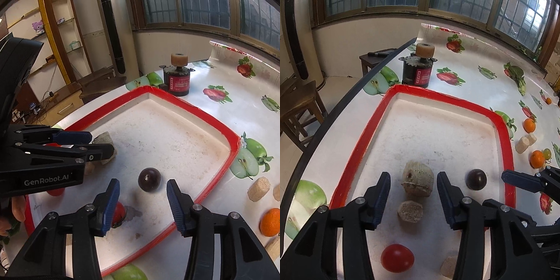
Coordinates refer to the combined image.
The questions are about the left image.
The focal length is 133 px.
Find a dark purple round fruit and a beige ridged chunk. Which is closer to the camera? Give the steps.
Dark purple round fruit: pixel (149, 179), depth ≈ 13.6 cm
Beige ridged chunk: pixel (104, 138), depth ≈ 16.5 cm
Compare the depths: 13.6 < 16.5
Closer: dark purple round fruit
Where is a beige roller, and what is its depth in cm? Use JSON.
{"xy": [179, 60], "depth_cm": 20.2}
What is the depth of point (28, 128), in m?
0.11
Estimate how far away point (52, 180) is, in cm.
6.8
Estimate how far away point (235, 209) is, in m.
0.12
